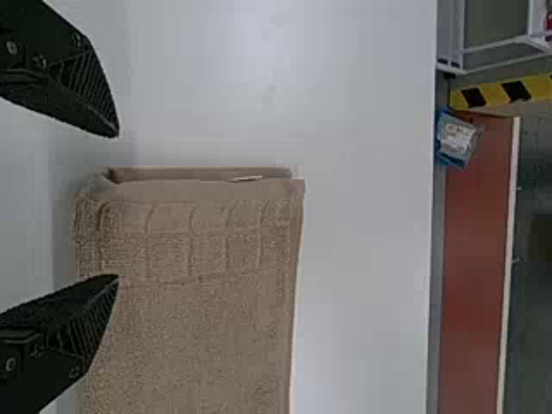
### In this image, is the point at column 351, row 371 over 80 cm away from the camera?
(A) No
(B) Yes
(A)

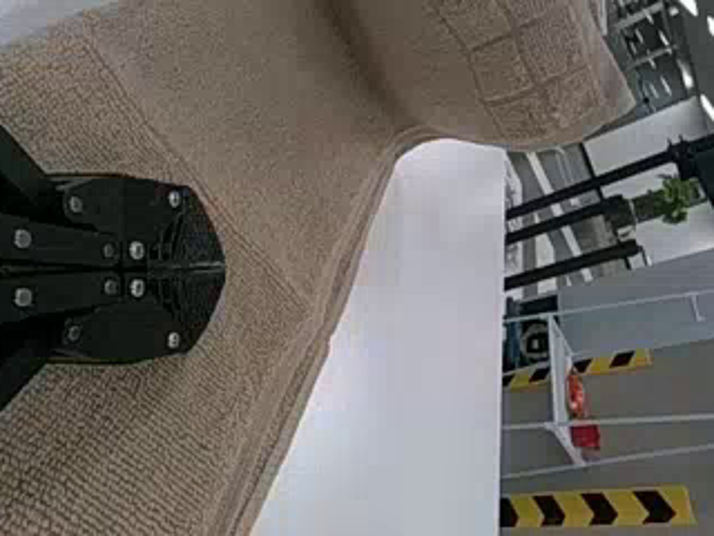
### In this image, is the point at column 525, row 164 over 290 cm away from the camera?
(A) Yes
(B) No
(A)

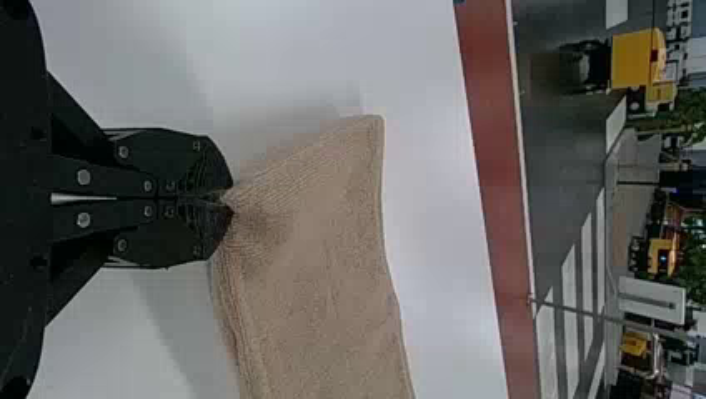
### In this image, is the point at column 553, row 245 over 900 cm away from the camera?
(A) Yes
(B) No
(B)

